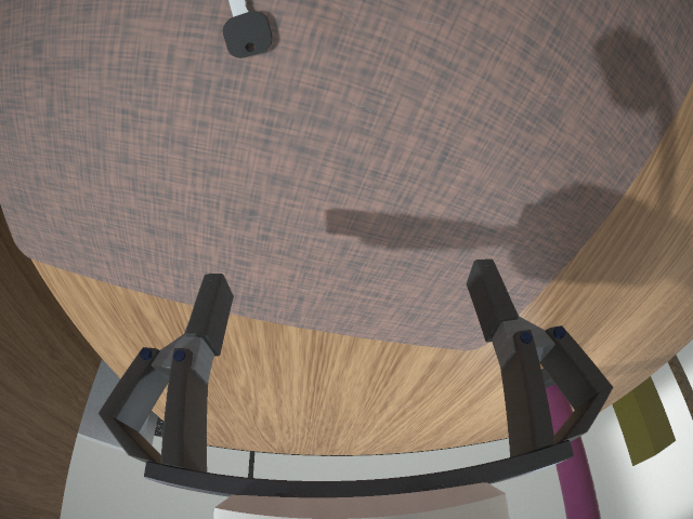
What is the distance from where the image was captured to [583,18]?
0.089m

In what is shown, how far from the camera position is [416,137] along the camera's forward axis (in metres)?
0.139

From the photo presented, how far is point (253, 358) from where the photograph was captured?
10.77 inches

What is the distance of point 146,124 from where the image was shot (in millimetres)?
124

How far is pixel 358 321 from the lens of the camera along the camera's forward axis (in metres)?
0.236

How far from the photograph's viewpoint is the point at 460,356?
0.287 meters

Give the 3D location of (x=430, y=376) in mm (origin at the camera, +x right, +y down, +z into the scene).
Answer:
(89, 125, 315)

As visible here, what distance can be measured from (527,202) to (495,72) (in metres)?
0.081

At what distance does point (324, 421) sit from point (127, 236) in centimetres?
35.3

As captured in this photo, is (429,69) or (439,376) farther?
(439,376)

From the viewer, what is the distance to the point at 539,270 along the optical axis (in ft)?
0.679

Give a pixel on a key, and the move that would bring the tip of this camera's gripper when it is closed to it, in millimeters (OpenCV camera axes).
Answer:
(246, 30), offset (-41, -99, -29)

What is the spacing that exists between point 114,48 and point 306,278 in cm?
17.2

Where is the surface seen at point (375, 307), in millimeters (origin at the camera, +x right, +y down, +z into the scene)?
(20, 34, 225)

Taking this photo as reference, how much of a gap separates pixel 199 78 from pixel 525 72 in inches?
5.78

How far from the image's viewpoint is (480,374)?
12.75 inches

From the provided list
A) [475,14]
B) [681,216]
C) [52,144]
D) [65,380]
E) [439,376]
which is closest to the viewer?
[475,14]

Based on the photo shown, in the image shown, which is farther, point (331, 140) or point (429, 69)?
point (331, 140)
